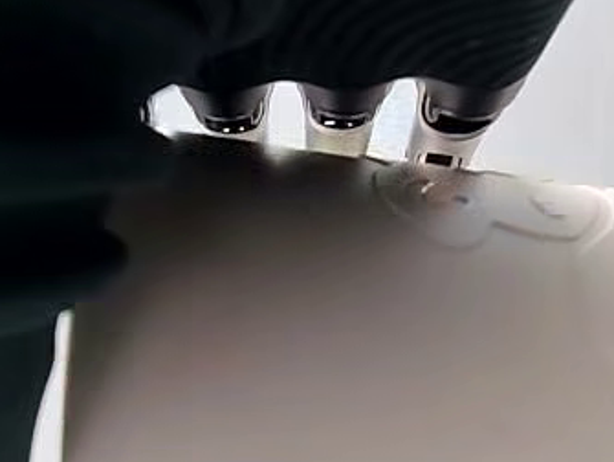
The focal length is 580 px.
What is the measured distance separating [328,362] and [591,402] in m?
0.039

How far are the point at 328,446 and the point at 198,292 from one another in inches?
1.14

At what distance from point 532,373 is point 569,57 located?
0.684m

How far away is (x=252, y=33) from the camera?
7.2 cm

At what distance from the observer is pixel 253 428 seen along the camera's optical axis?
7.7cm

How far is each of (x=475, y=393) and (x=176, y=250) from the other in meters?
0.048

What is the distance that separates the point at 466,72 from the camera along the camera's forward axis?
0.283 ft

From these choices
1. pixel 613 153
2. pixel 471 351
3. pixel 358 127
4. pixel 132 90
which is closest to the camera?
pixel 132 90

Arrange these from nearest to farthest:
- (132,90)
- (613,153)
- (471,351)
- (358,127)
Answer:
(132,90) → (471,351) → (358,127) → (613,153)

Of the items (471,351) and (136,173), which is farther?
(471,351)

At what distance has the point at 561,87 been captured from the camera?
0.696m

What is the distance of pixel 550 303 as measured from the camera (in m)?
0.089

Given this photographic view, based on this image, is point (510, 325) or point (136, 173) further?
point (510, 325)

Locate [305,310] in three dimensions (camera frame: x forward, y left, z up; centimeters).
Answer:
(8.4, 0.0, -1.2)

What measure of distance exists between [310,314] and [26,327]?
0.040 metres

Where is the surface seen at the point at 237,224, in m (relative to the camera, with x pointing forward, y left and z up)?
(0.087, 0.010, 0.001)

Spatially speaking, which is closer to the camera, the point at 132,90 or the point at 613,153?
the point at 132,90

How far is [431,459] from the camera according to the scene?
8.1cm

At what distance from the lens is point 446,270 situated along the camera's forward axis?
0.090 meters

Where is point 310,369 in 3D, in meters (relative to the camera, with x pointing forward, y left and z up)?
(0.081, -0.001, -0.020)

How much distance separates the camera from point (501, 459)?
8.2cm

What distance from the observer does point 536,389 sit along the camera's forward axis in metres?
0.084
